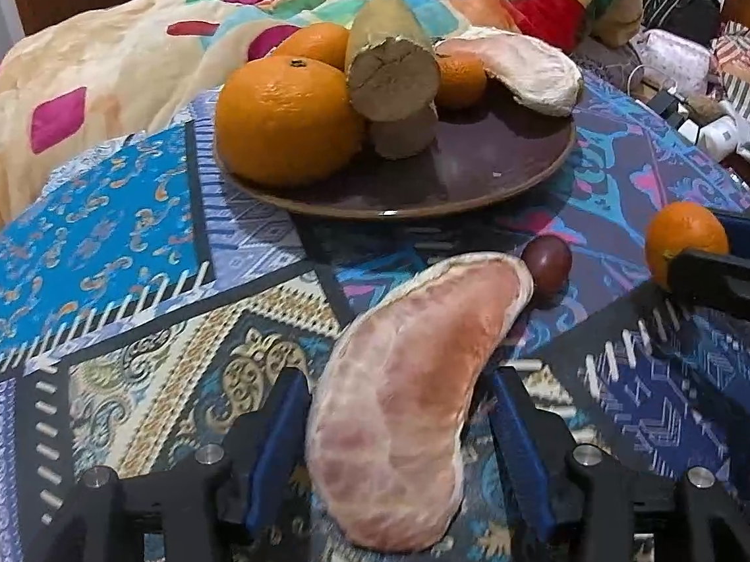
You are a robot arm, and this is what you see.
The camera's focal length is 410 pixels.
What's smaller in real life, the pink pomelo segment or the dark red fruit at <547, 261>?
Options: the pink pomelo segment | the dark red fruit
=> the dark red fruit
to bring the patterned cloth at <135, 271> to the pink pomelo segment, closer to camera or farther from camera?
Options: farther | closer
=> closer
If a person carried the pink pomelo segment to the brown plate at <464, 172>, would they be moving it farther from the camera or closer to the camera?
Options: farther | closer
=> farther
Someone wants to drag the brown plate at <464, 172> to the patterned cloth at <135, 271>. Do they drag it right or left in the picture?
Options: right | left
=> left
